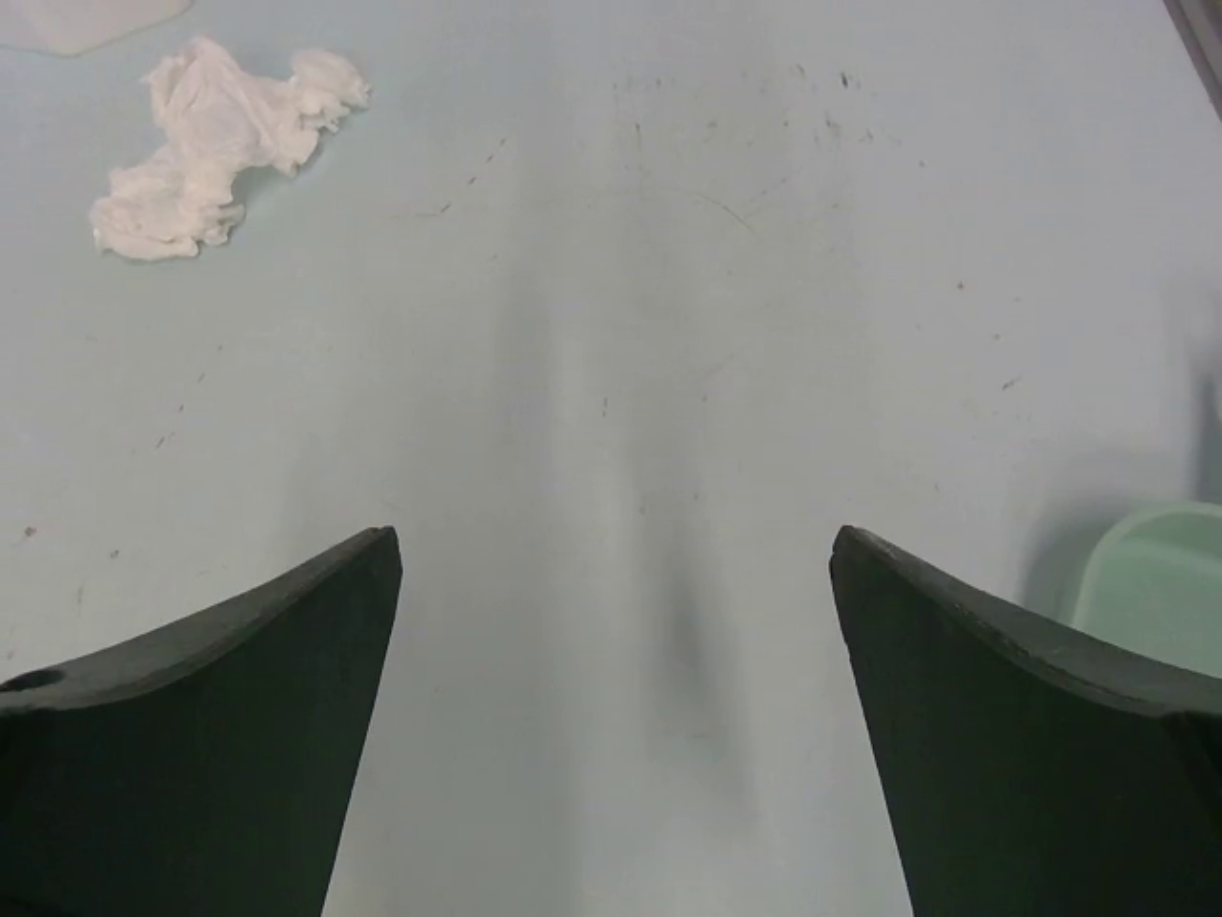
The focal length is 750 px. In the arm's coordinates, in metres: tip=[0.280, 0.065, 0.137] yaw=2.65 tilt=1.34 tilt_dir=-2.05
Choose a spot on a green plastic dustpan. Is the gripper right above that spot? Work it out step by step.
Green plastic dustpan: at (1152, 577)
Spot straight below the gripper: (639, 664)
Error right in the image ~ 0.178 m
Error up in the image ~ 0.025 m
Image right, in the arm's axes = (cos(yaw), sin(yaw)) = (cos(2.65), sin(2.65)) = (-0.882, 0.472)
Image up, in the arm's axes = (-sin(yaw), cos(yaw)) = (-0.472, -0.882)
Move = error right * image right + error up * image up = 0.178 * (-0.882, 0.472) + 0.025 * (-0.472, -0.882) = (-0.169, 0.062) m
Target = tip + move = (0.280, 0.065) + (-0.169, 0.062) = (0.111, 0.127) m
Distance to move = sqrt((-0.169)**2 + 0.062**2) = 0.180 m
Lined up (within 0.02 m)? 0.180 >= 0.02, so no
